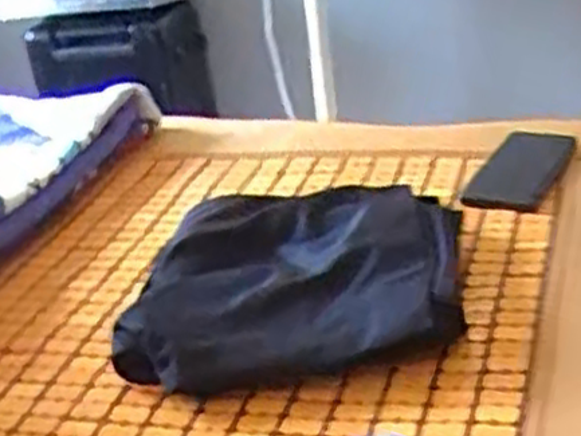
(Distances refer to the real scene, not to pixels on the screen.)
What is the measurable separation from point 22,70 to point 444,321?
5.624 feet

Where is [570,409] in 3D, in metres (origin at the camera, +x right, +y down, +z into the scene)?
(0.203, 0.139, 0.669)

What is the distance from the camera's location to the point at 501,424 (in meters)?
0.61

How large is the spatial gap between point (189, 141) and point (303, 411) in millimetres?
564

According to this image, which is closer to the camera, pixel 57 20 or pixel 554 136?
pixel 554 136

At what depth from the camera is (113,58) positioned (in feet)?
6.33

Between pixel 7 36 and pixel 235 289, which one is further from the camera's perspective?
pixel 7 36

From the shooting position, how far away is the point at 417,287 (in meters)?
0.69

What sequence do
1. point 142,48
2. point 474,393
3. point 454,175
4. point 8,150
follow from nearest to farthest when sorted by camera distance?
1. point 474,393
2. point 454,175
3. point 8,150
4. point 142,48

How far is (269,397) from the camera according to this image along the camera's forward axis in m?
0.68

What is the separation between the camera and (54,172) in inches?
39.03

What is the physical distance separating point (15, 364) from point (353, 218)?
31.2cm

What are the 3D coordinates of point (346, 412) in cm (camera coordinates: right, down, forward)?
(4.0, 13.7, 66.4)

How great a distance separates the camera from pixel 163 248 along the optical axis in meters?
0.90

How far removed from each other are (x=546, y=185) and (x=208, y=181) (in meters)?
0.36

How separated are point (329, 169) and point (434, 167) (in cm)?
11.5

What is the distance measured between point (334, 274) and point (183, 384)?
0.484 ft

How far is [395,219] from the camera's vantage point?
86.2 centimetres

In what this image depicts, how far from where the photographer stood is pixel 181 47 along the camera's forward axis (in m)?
2.08

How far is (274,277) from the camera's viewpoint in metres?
0.78

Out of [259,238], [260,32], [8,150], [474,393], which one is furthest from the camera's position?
[260,32]

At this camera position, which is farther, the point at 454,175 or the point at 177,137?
the point at 177,137

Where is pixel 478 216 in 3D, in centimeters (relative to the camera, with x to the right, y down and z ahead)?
(17.8, -0.1, 87.6)
